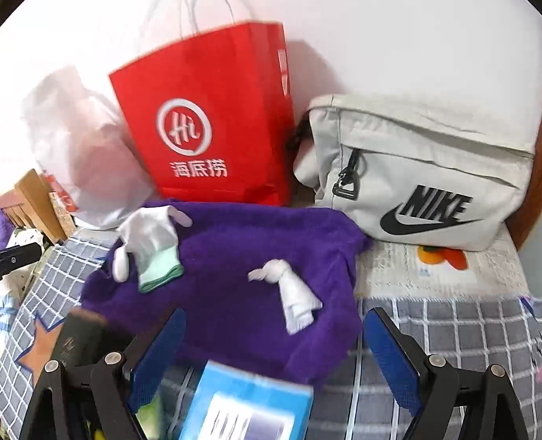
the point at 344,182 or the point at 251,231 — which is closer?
the point at 344,182

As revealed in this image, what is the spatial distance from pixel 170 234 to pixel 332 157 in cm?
24.8

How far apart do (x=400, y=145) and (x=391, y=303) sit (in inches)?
6.97

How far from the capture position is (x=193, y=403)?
0.461 feet

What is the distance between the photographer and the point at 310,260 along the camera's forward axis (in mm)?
281

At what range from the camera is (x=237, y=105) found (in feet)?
0.836

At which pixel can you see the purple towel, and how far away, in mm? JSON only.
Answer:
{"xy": [231, 289], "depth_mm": 279}

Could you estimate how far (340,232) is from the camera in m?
0.280

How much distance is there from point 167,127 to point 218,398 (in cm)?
31.9

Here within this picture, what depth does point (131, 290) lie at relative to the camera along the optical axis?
292mm

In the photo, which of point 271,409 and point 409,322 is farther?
point 409,322

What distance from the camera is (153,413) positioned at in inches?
6.27

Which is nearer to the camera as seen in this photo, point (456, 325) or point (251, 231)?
point (456, 325)

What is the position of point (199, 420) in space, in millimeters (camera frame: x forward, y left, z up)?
(129, 55, -148)

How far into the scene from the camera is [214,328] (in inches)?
9.58

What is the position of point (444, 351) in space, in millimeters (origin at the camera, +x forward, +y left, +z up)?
(182, -188, -136)

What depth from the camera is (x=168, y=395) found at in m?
0.189

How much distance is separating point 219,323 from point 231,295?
3.8cm
